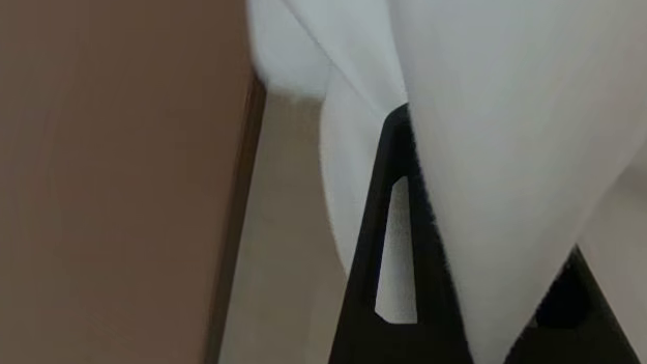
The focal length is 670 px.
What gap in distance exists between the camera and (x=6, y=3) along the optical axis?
108.1cm

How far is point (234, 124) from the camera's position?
1.396 metres

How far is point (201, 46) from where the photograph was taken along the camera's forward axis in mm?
1301

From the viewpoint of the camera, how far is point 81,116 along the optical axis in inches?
46.19

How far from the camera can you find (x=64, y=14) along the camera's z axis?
1.135 metres

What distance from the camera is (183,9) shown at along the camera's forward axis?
4.124 ft

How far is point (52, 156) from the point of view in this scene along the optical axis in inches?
45.90

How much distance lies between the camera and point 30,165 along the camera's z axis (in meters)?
1.151

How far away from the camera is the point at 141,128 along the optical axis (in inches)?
50.09
